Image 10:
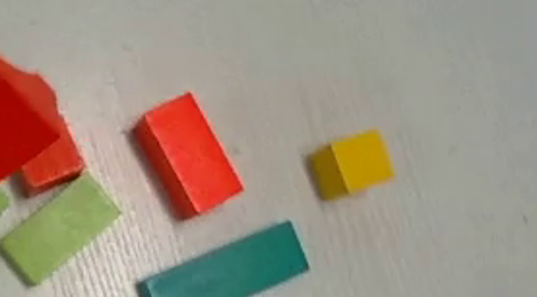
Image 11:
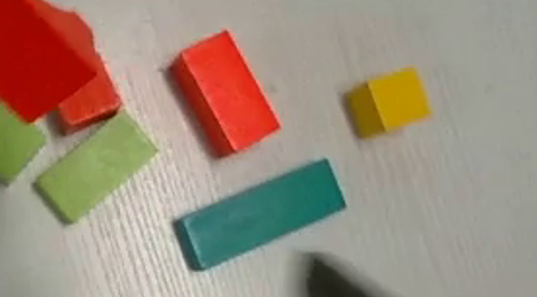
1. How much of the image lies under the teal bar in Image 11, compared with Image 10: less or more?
more
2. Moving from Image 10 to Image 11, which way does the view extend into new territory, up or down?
down
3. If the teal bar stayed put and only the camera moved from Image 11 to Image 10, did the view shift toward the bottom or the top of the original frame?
the top
